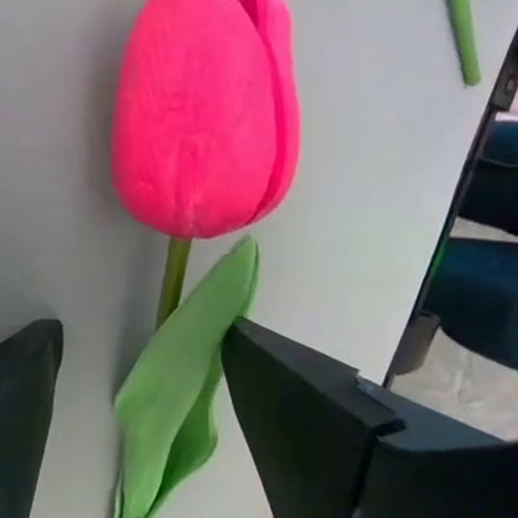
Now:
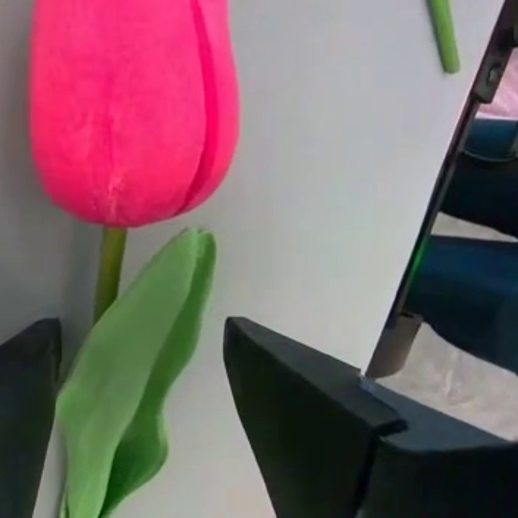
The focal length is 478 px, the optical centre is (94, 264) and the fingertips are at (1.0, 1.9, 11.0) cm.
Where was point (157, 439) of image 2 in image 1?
[208, 431]
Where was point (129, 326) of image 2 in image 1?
[190, 329]
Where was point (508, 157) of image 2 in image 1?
out of view
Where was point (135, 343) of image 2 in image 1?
[197, 344]
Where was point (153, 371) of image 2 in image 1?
[209, 372]
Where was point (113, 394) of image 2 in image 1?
[171, 391]
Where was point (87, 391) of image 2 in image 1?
[147, 388]
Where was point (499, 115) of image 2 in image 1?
out of view
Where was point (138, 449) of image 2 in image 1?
[190, 441]
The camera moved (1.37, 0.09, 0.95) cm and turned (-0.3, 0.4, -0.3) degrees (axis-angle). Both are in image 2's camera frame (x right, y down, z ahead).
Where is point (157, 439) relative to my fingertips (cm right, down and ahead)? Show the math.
In image 1: (208, 431)
Lens distortion: small
Corrected for the turn = (208, 431) rotated by (0.3, -0.4, 0.3) degrees = (203, 429)
Disparity in x = 203 − 157 = 46 px
Pixels from centre = 203 − 94 = 109 px
Depth = (focal length × move right − pixels from centre × move ahead) ÷ disparity = (478 × 1.37 − 109 × 0.95) ÷ 46 = (654.86 − 103.55) ÷ 46 = 551.31 ÷ 46 = 12.0 cm
Right of the camera = (x − centre x) × depth ÷ focal length = (157 − 94) × 12.0 ÷ 478 = 1.6 cm
Down from the camera = (y − centre y) × depth ÷ focal length = (439 − 264) × 12.0 ÷ 478 = 4.4 cm
From the fingertips = (right, down, depth) − fingertips = (1.6, 4.4, 12.0) − (1.0, 1.9, 11.0) = (0.6, 2.5, 1.0) cm
Would closing now pinch that exact spot? no
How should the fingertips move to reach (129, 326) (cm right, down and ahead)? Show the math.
In image 1: (190, 329)
Lens distortion: small
Corrected for the turn = (190, 329) rotated by (0.3, -0.4, 0.3) degrees = (186, 327)
Disparity in x = 186 − 129 = 57 px
Pixels from centre = 186 − 94 = 92 px
Depth = (focal length × move right − pixels from centre × move ahead) ÷ disparity = (478 × 1.37 − 92 × 0.95) ÷ 57 = (654.86 − 87.4) ÷ 57 = 567.46 ÷ 57 = 10.0 cm
Right of the camera = (x − centre x) × depth ÷ focal length = (129 − 94) × 10.0 ÷ 478 = 0.7 cm
Down from the camera = (y − centre y) × depth ÷ focal length = (326 − 264) × 10.0 ÷ 478 = 1.3 cm
From the fingertips = (right, down, depth) − fingertips = (0.7, 1.3, 10.0) − (1.0, 1.9, 11.0) = (-0.3, -0.6, -1.0) cm
Would closing now pinch that exact spot? yes
